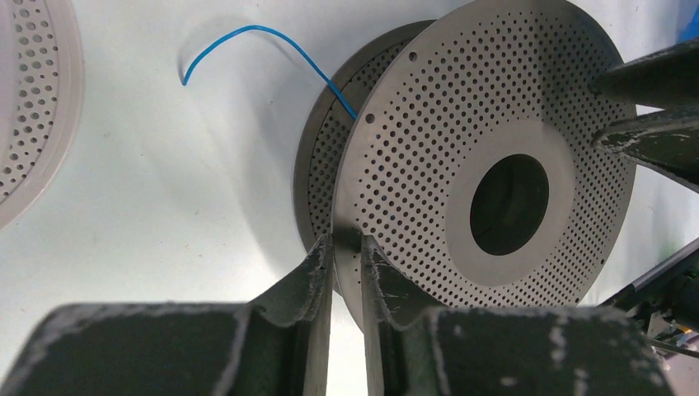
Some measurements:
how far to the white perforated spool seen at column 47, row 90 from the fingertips About 5.6 inches
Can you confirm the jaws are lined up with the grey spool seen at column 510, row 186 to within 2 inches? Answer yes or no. No
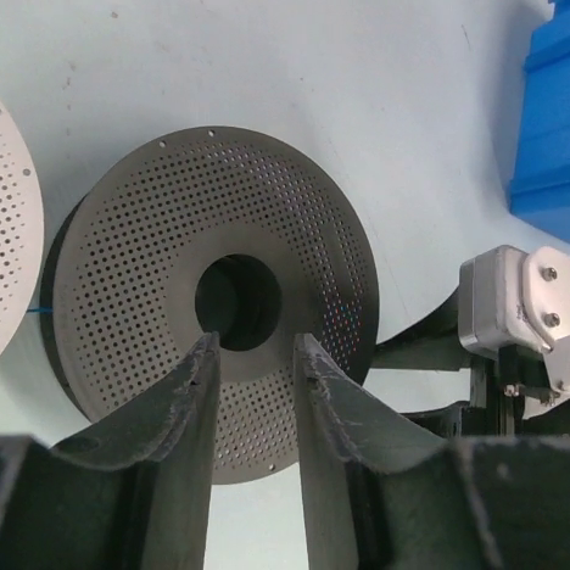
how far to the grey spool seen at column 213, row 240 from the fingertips About 5.8 inches
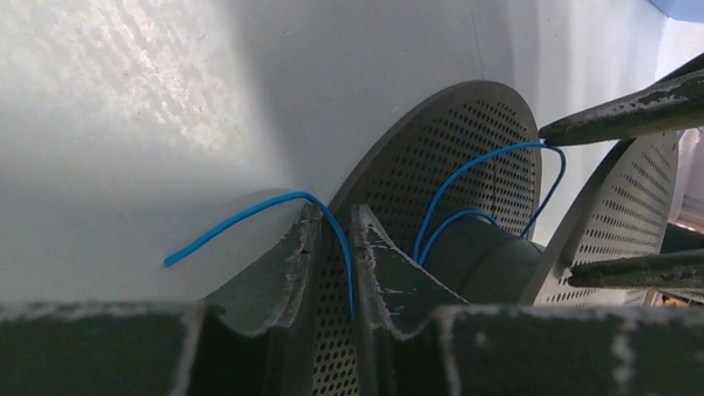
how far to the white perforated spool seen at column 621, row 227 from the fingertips About 3.4 inches
